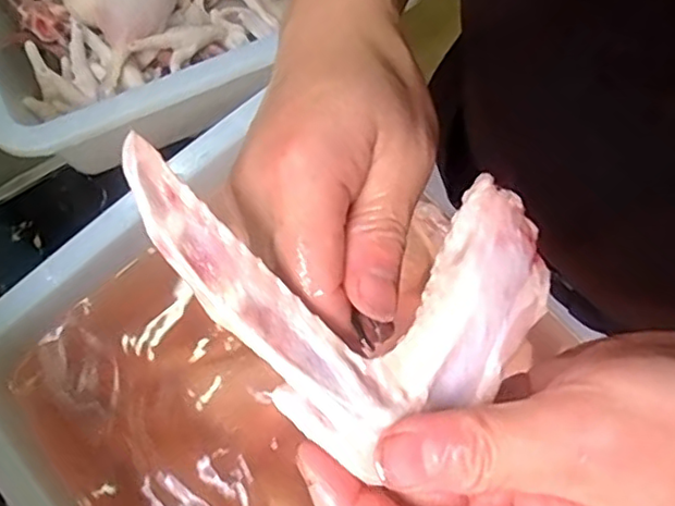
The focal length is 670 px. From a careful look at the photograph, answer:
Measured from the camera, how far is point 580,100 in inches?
11.45

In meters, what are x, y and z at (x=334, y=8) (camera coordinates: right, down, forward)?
(-0.001, -0.092, 0.247)

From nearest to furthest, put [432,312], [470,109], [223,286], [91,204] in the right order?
[223,286]
[432,312]
[470,109]
[91,204]

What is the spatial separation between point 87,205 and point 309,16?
459mm

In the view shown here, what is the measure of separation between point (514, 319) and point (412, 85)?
88 mm

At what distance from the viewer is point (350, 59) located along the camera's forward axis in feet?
0.758

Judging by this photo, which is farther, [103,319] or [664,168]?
[103,319]

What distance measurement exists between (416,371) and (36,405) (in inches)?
14.21

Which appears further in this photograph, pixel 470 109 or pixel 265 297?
pixel 470 109

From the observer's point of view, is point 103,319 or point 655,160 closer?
point 655,160

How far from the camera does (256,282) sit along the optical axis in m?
0.197

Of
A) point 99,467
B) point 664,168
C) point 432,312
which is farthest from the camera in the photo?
point 99,467

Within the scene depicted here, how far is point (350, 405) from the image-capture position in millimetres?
199

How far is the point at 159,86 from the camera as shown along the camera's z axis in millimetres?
509

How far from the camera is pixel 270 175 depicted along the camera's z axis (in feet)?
0.706

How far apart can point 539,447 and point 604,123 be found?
16.4 cm

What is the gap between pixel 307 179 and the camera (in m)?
0.208

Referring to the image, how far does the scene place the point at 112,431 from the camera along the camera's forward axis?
0.487 metres

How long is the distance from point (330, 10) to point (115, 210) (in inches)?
11.25

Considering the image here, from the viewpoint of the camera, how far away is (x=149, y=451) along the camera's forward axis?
49.1cm

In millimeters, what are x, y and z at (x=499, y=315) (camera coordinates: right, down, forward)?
(51, 20, 217)

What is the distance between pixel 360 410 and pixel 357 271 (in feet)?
0.144

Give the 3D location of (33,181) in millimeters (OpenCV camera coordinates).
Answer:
(-301, -71, 644)
